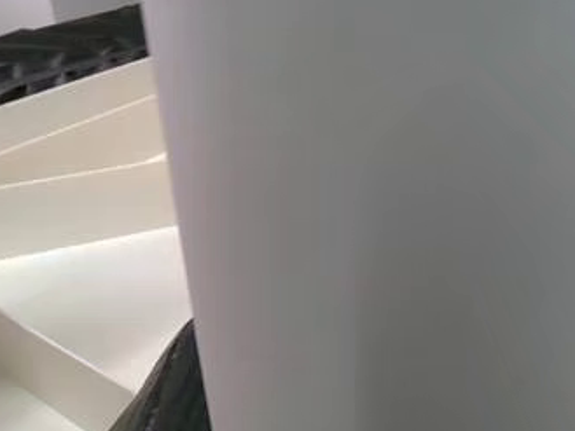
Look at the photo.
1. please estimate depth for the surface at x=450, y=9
Approx. 5.0 centimeters
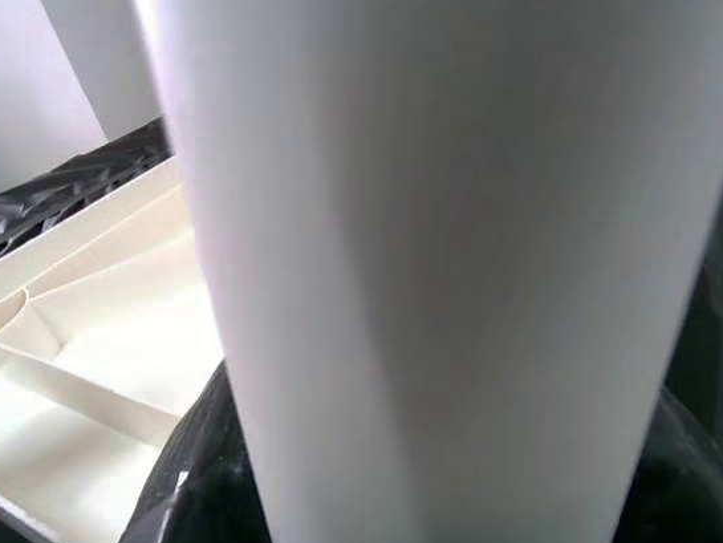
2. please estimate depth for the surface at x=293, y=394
Approx. 5.8 centimeters
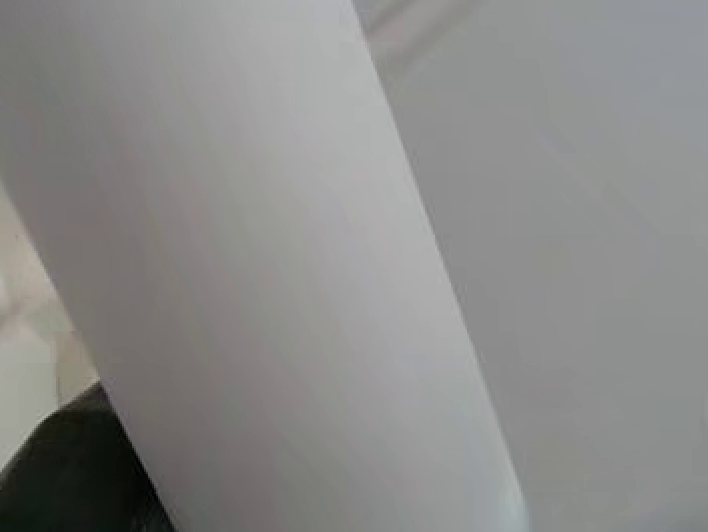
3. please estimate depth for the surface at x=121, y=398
Approx. 7.0 centimeters
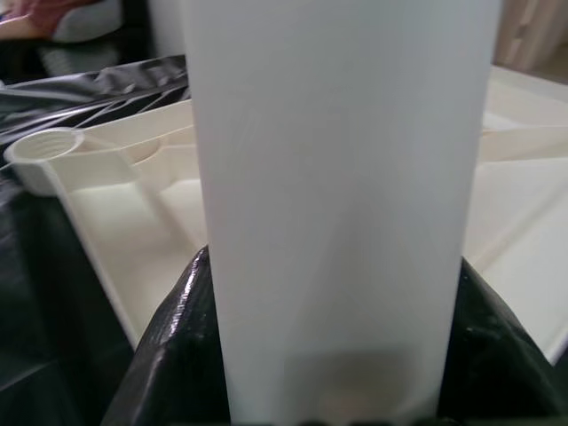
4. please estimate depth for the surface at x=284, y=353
Approx. 5.6 centimeters
